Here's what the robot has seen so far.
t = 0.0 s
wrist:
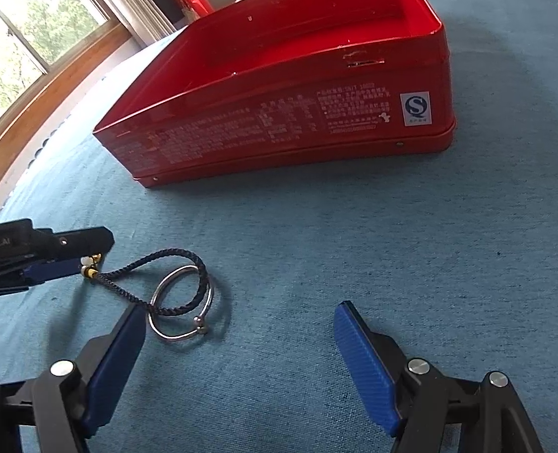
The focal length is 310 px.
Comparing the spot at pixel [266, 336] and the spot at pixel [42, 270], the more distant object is the spot at pixel [42, 270].
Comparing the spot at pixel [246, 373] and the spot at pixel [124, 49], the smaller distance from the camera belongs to the spot at pixel [246, 373].
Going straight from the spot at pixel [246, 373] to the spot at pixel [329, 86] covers one hundred thirty-six millimetres.
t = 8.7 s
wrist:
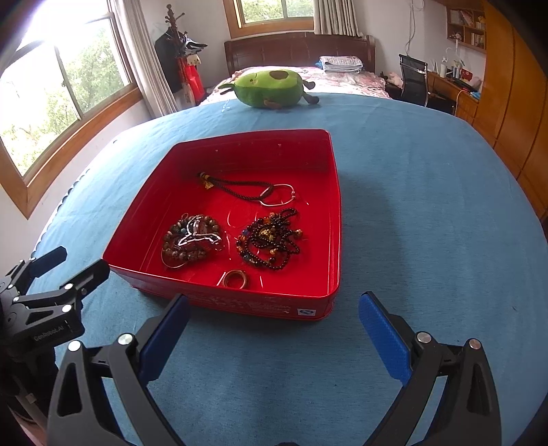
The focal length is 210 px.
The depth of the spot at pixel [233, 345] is one hundred eighty millimetres.
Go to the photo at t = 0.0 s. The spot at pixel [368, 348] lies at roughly eighty-five millimetres from the camera.
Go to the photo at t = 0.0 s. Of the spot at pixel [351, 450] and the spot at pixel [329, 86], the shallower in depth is the spot at pixel [351, 450].
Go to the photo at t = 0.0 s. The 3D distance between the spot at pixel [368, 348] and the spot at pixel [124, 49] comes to two thousand one hundred fifty millimetres.
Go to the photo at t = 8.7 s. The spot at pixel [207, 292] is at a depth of one hundred fifty-seven millimetres.
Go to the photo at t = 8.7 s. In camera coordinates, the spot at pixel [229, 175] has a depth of three hundred twenty-six millimetres.
